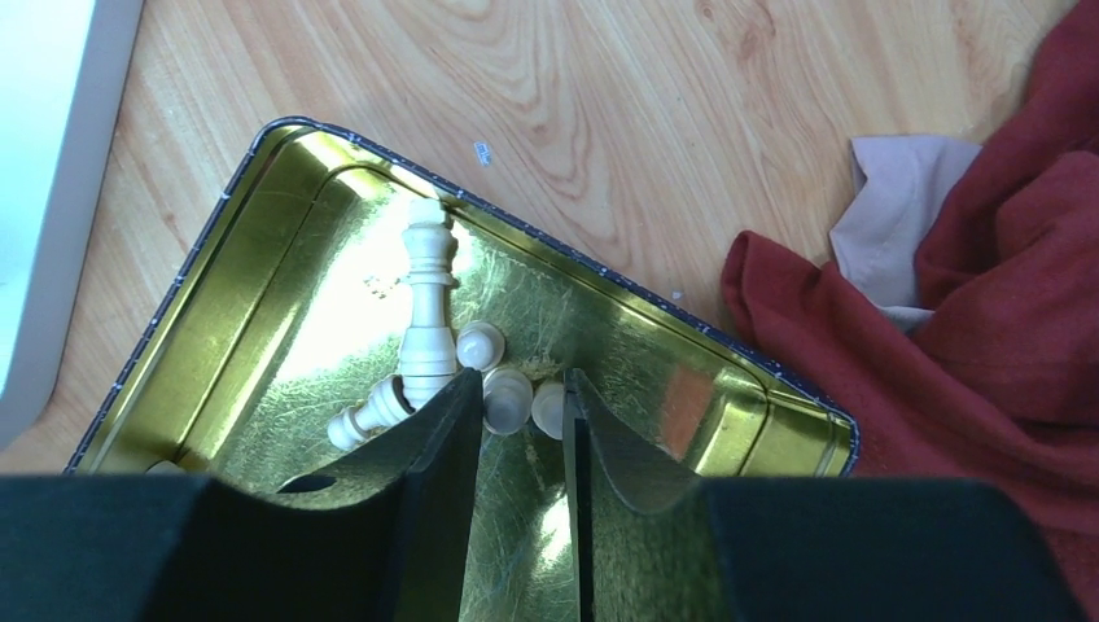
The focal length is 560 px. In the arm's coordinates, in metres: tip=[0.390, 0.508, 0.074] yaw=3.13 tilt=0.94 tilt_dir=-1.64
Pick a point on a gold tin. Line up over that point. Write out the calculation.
Gold tin: pixel (276, 327)
Going straight down, the gripper lands at: (519, 376)
Offset right in the picture: about -0.080 m
Offset up in the picture: about 0.015 m
Picture right, in the arm's axes = (cos(yaw), sin(yaw)) = (cos(3.13), sin(3.13)) = (-1.000, 0.012)
Picture up, in the arm's axes = (-sin(yaw), cos(yaw)) = (-0.012, -1.000)
Move = offset right * picture right + offset up * picture up = -0.080 * (-1.000, 0.012) + 0.015 * (-0.012, -1.000) = (0.080, -0.016) m
New position = tip + move = (0.390, 0.508) + (0.080, -0.016) = (0.470, 0.492) m
Length of the move = sqrt(0.080^2 + (-0.016)^2) = 0.082 m
Lined up to begin with (within 0.02 m)? 0.082 >= 0.02, so no
